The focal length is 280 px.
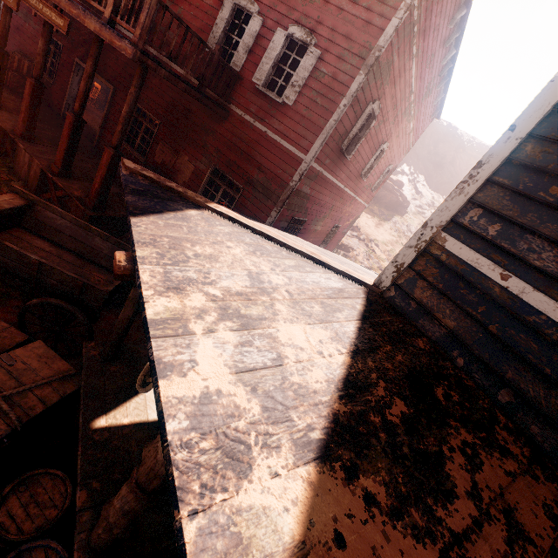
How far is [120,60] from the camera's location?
980cm

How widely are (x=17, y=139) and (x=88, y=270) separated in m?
5.83

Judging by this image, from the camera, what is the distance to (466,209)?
8.43 feet

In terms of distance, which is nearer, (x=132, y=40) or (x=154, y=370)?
(x=154, y=370)

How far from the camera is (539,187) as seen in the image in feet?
7.28

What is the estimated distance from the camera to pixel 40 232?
5516 mm

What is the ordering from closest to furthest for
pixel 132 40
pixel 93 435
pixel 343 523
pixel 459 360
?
pixel 343 523 < pixel 459 360 < pixel 93 435 < pixel 132 40

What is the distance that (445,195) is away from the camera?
48125 mm

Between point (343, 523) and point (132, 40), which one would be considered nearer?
point (343, 523)

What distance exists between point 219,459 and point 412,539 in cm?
87

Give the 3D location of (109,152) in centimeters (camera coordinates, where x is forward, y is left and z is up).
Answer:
(671, 408, 305)

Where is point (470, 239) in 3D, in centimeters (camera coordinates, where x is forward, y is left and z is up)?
(250, -171, 36)

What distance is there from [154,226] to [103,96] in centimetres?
1984

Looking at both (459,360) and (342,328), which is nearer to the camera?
(342,328)

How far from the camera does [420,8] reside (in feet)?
21.8

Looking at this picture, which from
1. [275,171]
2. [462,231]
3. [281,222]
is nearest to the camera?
[462,231]

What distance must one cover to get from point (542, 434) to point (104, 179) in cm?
873

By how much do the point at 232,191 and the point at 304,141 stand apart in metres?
2.63

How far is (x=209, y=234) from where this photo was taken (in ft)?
8.71

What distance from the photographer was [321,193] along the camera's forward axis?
9.98m

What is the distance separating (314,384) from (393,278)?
1.73 m

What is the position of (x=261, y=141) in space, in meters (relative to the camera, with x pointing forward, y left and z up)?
(8.02, 0.49, 3.95)

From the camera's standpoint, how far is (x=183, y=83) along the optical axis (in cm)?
662
